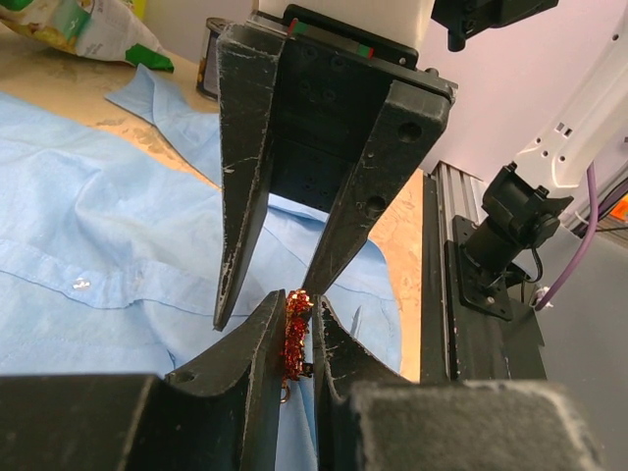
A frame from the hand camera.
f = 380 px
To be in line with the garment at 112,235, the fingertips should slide seven inches left.
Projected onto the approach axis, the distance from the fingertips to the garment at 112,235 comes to six inches.
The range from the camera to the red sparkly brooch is six inches.
